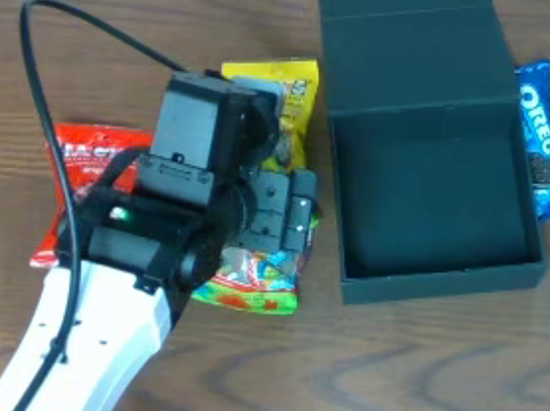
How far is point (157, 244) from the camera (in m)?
0.513
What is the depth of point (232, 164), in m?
0.593
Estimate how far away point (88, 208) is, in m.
0.523
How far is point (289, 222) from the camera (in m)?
0.714
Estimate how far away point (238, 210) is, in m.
0.642
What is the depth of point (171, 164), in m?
0.566
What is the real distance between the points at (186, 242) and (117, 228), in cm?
3.9
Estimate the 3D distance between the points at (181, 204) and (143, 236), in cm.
5.9
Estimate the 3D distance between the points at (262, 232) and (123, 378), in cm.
21.7
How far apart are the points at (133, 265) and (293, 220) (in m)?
0.223
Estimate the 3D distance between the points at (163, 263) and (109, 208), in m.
0.051
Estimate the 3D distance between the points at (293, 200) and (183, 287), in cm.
18.6
